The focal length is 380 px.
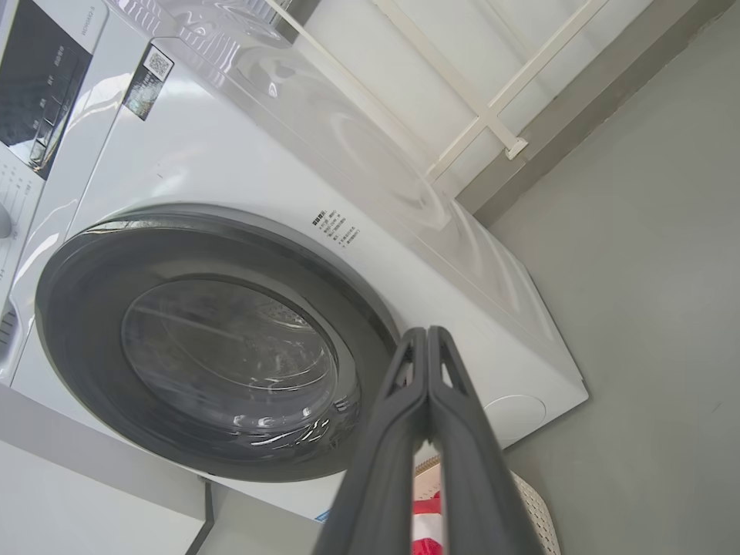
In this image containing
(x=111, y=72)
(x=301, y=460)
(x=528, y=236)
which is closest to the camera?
(x=111, y=72)

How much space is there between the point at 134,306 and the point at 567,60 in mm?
1304

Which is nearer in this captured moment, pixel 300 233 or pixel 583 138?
pixel 300 233

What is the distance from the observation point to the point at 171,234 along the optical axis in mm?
394

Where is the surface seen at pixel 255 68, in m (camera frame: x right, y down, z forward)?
(-0.131, -0.242, 0.475)

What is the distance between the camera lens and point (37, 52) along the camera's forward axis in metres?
0.37

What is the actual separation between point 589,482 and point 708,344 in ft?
0.81

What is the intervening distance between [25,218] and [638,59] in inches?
50.06

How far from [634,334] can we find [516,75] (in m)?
0.88

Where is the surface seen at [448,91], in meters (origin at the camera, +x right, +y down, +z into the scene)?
(0.235, -0.556, 1.159)

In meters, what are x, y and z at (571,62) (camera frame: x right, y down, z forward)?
(0.616, -0.663, 1.138)

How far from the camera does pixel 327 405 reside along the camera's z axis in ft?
1.79

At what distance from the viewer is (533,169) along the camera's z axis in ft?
3.58

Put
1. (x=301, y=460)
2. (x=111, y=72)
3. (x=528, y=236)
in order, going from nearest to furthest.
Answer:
1. (x=111, y=72)
2. (x=301, y=460)
3. (x=528, y=236)

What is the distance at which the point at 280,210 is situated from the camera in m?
0.40

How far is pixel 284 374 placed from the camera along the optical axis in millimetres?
560

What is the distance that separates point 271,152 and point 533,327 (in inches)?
17.29

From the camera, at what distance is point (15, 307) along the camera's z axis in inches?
20.19

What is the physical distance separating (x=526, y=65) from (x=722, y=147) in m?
0.64

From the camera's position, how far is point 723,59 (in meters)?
0.75

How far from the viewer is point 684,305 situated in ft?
1.65

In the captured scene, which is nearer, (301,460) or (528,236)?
(301,460)

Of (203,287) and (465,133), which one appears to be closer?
(203,287)
